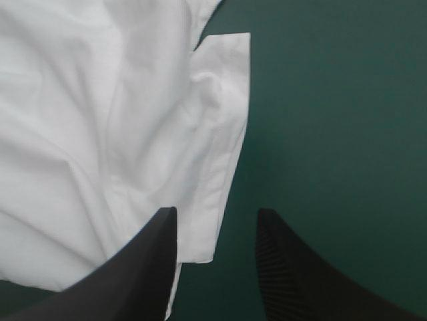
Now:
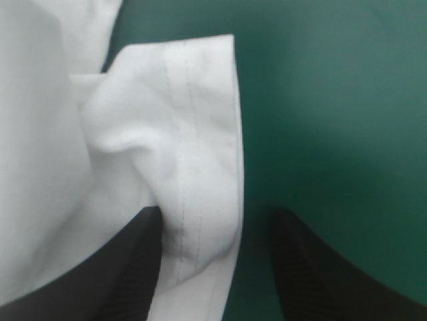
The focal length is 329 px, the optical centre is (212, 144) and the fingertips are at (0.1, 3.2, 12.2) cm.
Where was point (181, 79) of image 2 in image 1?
[228, 48]
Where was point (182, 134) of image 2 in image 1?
[224, 75]
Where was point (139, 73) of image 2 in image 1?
[215, 46]
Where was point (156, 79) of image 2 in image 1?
[218, 48]
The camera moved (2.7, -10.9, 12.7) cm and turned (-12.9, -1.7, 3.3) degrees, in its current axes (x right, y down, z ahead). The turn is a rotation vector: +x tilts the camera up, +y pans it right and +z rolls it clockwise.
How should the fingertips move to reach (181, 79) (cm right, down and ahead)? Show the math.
Same point in image 1: (228, 48)
Lens distortion: small
Corrected for the turn = (228, 48) rotated by (12.9, 1.7, -3.3) degrees = (232, -41)
Parallax in y = -41 - 79 = -120 px
Pixels from centre = -41 - 144 = -185 px
Depth = (focal length * move down - pixels from centre * move ahead) / parallax = (329 * (-10.9) - (-185) * 12.7) / (-120) = (-3586.1 - (-2349.5)) / (-120) = -1236.6 / (-120) = 10.3 cm
Right of the camera = (x - centre x) * depth / focal length = (181 - 212) * 10.3 / 329 = -1.0 cm
Down from the camera = (y - centre y) * depth / focal length = (79 - 144) * 10.3 / 329 = -2.0 cm
From the fingertips = (right, down, depth) - fingertips = (-1.0, -2.0, 10.3) - (0.1, 3.2, 12.2) = (-1.1, -5.2, -1.9) cm
If I closed now, would that point be between the fingertips? no
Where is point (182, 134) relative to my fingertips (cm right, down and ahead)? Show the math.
Same point in image 1: (224, 75)
Lens distortion: small
Corrected for the turn = (224, 75) rotated by (12.9, 1.7, -3.3) degrees = (229, -9)
Parallax in y = -9 - 134 = -143 px
Pixels from centre = -9 - 144 = -153 px
Depth = (focal length * move down - pixels from centre * move ahead) / parallax = (329 * (-10.9) - (-153) * 12.7) / (-143) = (-3586.1 - (-1943.1)) / (-143) = -1643 / (-143) = 11.5 cm
Right of the camera = (x - centre x) * depth / focal length = (182 - 212) * 11.5 / 329 = -1.0 cm
Down from the camera = (y - centre y) * depth / focal length = (134 - 144) * 11.5 / 329 = -0.3 cm
From the fingertips = (right, down, depth) - fingertips = (-1.0, -0.3, 11.5) - (0.1, 3.2, 12.2) = (-1.1, -3.5, -0.7) cm
If I closed now, would that point be between the fingertips? no
